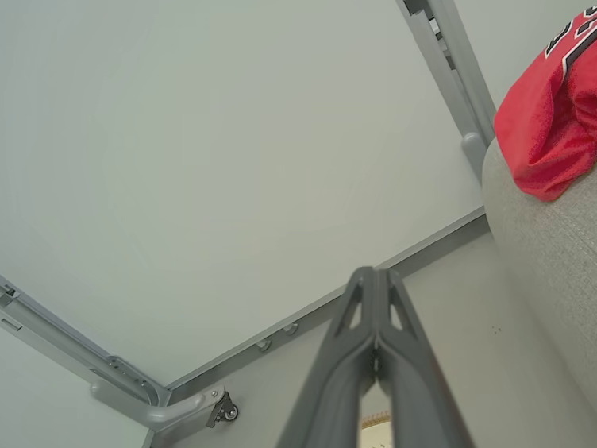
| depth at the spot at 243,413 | 884 mm |
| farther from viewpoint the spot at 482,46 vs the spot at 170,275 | the spot at 170,275 |
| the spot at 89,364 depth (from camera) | 932 mm |
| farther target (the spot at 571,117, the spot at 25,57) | the spot at 25,57 |
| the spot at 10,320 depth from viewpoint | 814 mm |
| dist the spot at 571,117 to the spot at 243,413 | 860 mm |
